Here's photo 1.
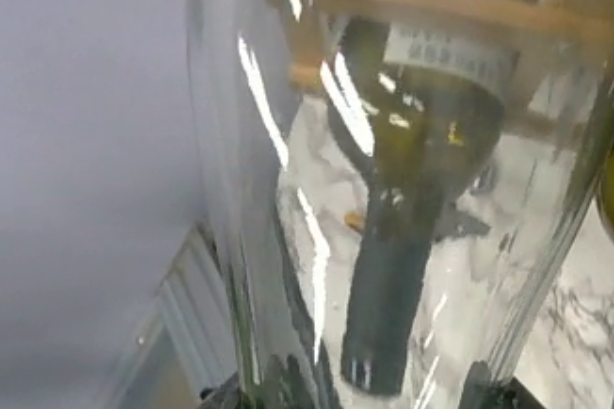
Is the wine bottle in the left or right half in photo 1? right
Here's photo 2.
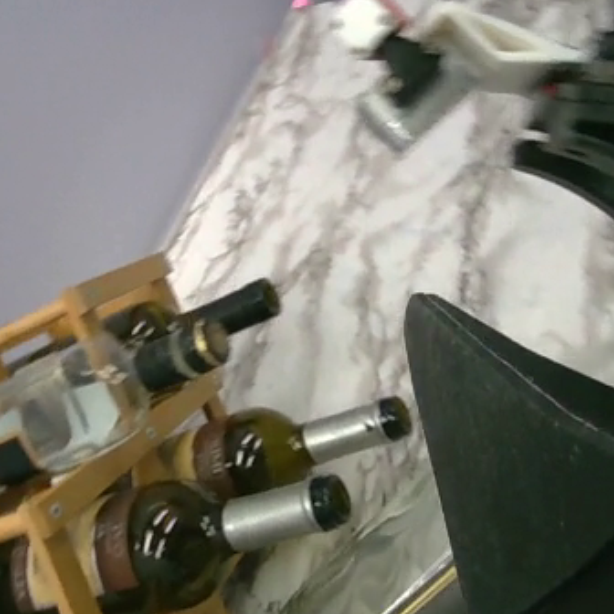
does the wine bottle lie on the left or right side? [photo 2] left
